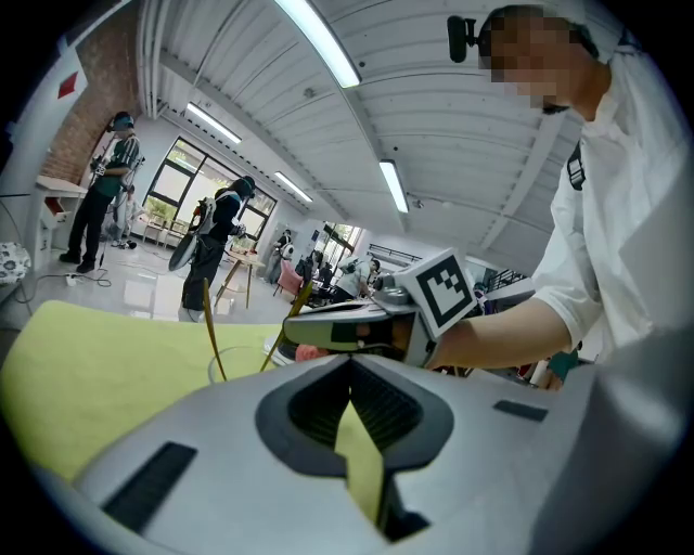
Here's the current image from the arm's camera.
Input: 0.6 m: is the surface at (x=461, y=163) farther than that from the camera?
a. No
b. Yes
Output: b
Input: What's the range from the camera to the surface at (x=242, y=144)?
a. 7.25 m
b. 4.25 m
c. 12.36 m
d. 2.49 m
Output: d
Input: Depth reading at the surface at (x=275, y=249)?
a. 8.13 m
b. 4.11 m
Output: b
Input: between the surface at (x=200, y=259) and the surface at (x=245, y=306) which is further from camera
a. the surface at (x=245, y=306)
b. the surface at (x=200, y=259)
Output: a
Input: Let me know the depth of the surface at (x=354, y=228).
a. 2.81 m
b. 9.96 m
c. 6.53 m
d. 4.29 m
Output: d
